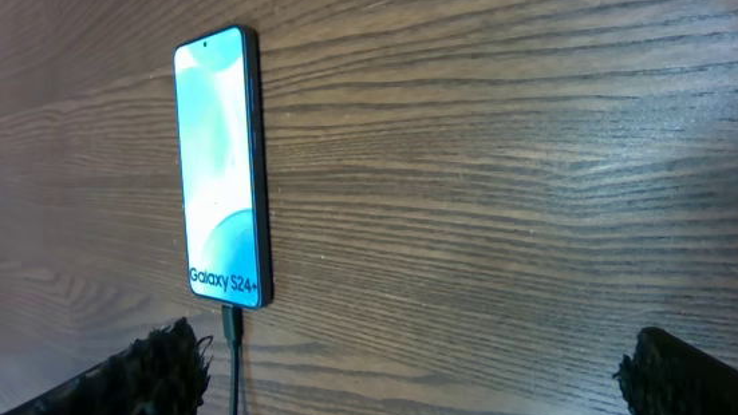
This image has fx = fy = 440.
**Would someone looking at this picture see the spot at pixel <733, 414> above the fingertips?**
No.

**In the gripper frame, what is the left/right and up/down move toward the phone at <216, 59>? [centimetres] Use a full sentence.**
The horizontal and vertical correction to target the phone at <216, 59> is 11.9 cm to the left and 3.7 cm up.

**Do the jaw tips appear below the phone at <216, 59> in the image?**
Yes.

